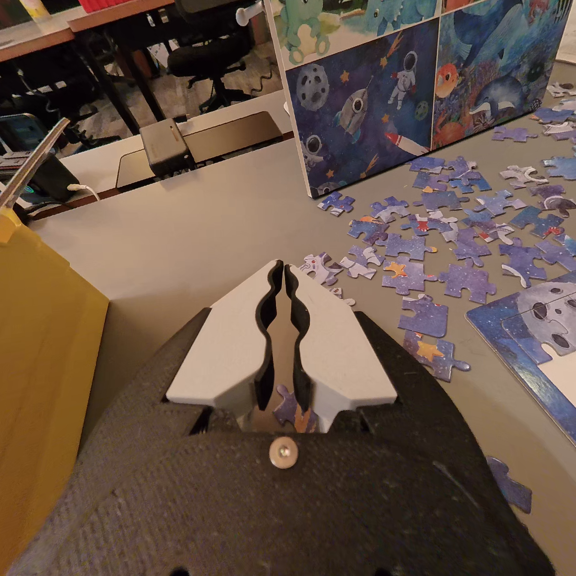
Q: Report the depth value at the spot at (256, 67).
(A) 147.6 centimetres
(B) 262.6 centimetres
(C) 83.0 centimetres
A: (B)
Q: Estimate how far from the lens the spot at (244, 155) is.
(A) 56.1 centimetres
(B) 12.9 centimetres
(C) 34.3 centimetres
(D) 21.0 centimetres
A: (C)
Q: I need the actual distance from the spot at (441, 31) to the spot at (244, 155), not the on-screen one.
(A) 24.1 centimetres
(B) 43.2 centimetres
A: (A)
Q: From where this photo was taken, how far away is the spot at (70, 459)?
(A) 62.7 centimetres
(B) 31.5 centimetres
(C) 15.9 centimetres
A: (C)
Q: Distance of the spot at (519, 269) from the lens?
(A) 18.8 centimetres
(B) 9.0 centimetres
A: (A)
Q: Order the spot at (52, 276) and the spot at (323, 193) by distance to the camera: which is closest?
(A) the spot at (52, 276)
(B) the spot at (323, 193)
A: (A)
Q: How far back from the lens is the spot at (441, 31)?
(A) 14.0 centimetres
(B) 22.0 centimetres
A: (B)
Q: Say how far the spot at (323, 193) is from the spot at (256, 67).
(A) 331.1 centimetres
(B) 649.6 centimetres
(C) 463.8 centimetres
A: (A)
